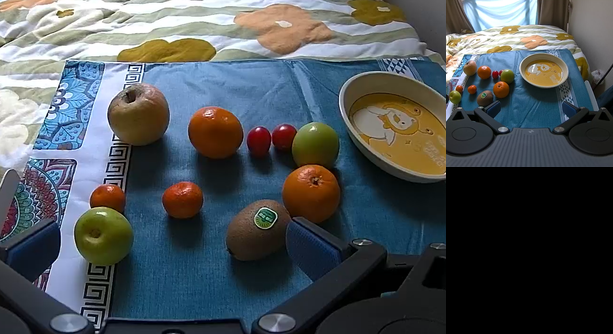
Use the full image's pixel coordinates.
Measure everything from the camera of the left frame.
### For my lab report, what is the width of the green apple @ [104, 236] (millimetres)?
53

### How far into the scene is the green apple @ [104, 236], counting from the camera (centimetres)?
29.4

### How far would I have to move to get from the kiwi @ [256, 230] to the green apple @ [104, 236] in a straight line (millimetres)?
133

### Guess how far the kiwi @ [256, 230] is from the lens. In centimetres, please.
29.8

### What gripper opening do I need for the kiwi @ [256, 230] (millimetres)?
64

